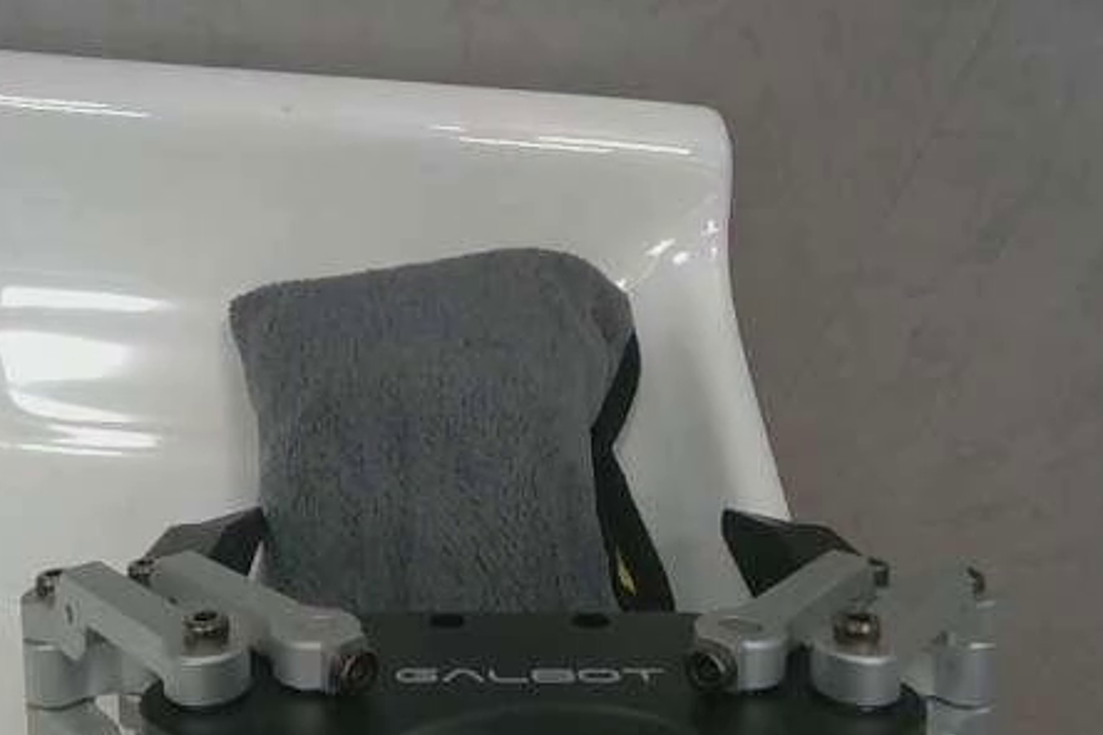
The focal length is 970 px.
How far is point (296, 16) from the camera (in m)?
0.264
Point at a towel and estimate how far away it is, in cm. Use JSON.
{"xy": [433, 423], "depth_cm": 21.3}
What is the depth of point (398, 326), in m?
0.233
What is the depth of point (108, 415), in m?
0.259
